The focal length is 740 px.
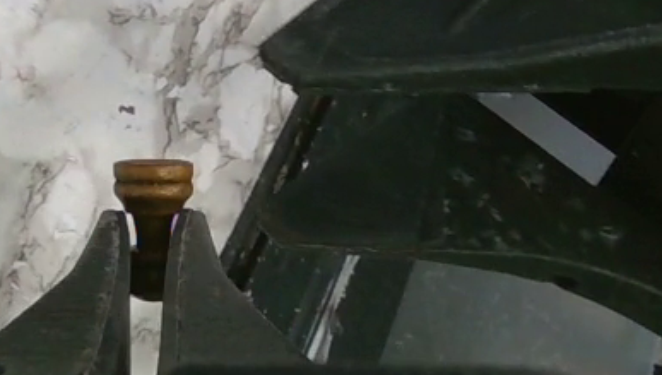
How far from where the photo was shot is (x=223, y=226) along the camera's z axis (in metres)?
0.410

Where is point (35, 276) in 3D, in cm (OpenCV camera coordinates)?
(-13.6, 4.1, 32.6)

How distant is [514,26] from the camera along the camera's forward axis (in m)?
0.147

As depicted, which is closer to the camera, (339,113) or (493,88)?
(493,88)

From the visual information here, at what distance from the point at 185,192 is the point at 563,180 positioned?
0.115 meters

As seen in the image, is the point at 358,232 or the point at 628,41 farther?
the point at 358,232

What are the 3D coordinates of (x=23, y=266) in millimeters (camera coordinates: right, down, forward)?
(-139, 36, 321)

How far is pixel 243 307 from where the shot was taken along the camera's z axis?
0.313ft

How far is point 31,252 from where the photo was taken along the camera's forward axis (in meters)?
0.324

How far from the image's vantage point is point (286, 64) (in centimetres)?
14.1

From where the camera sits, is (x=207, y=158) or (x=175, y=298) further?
(x=207, y=158)

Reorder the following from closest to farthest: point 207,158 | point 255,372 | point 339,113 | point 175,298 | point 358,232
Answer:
point 255,372
point 175,298
point 358,232
point 207,158
point 339,113

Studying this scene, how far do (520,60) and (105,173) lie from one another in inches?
10.15

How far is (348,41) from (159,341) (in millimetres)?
80

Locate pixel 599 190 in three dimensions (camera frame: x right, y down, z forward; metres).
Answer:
(0.070, 0.000, 0.214)

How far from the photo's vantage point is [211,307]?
0.308 feet

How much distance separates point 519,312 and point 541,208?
0.444m

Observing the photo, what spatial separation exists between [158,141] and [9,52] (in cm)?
9.1

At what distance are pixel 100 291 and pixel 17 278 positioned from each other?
0.818ft

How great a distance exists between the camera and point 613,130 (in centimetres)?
21.2

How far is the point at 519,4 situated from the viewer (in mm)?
150

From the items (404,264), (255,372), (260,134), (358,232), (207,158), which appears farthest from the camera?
(404,264)

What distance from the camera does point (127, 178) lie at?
0.450 ft
